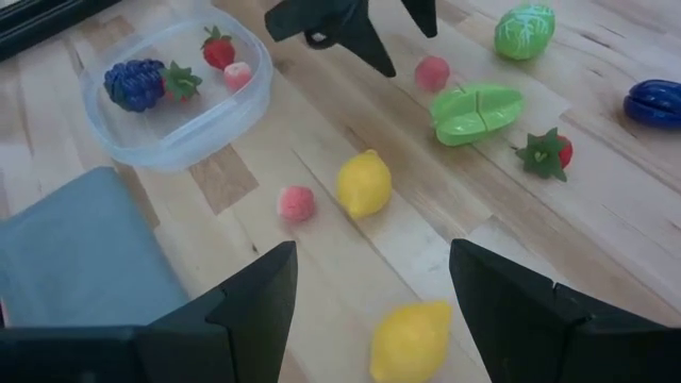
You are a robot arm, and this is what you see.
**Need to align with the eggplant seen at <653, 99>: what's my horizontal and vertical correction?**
right: 23.1 centimetres and up: 3.0 centimetres

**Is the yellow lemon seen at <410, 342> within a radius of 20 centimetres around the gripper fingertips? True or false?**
true

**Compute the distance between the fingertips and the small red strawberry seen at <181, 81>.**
31.1 centimetres

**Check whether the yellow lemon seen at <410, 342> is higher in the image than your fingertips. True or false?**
false

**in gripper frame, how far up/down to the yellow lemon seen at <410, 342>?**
down: 9.6 centimetres

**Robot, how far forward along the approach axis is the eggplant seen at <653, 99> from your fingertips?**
18.0 centimetres

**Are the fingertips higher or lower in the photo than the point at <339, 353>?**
higher

